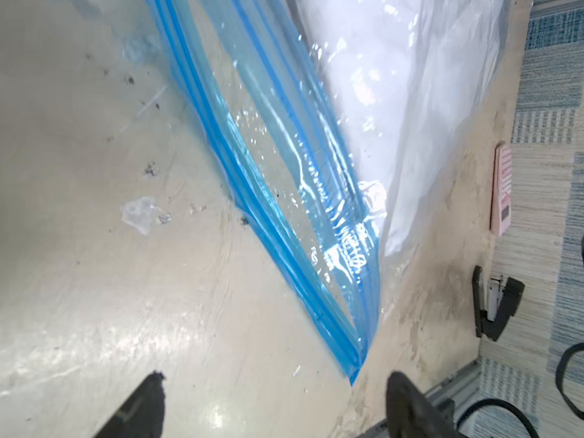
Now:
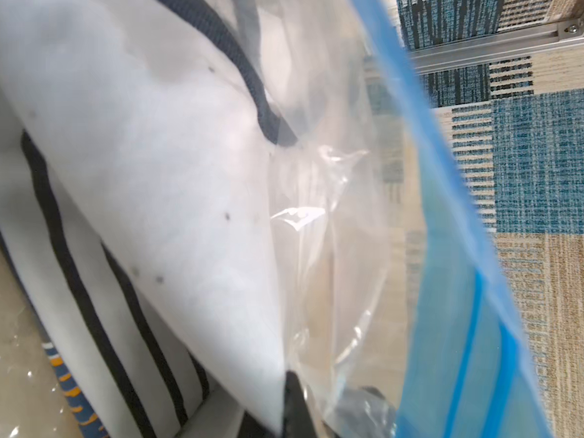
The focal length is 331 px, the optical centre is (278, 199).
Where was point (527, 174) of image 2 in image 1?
out of view
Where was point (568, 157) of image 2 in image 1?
out of view
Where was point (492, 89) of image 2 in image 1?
out of view
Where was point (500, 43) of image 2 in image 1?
out of view
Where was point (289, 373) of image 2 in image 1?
moved
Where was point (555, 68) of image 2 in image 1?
out of view
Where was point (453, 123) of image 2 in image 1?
out of view
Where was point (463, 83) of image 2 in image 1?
out of view
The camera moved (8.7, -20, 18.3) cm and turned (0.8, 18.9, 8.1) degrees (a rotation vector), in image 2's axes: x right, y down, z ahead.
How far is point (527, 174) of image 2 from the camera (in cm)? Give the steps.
In image 1: out of view, so can't triangulate
Estimated depth ~ 55.1 cm
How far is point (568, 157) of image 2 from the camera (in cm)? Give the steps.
In image 1: out of view, so can't triangulate
Estimated depth ~ 52.8 cm
